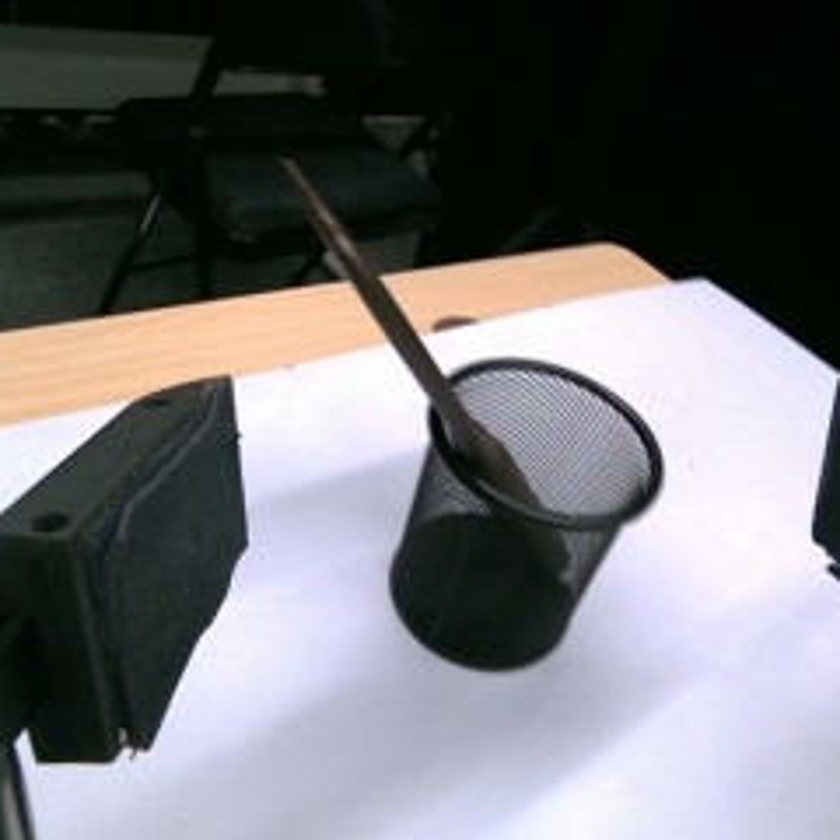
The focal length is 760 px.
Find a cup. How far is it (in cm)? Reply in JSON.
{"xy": [502, 554], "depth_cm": 27.2}
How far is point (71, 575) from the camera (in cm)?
6.7
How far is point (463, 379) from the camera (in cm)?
29.8
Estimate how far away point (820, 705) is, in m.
0.35
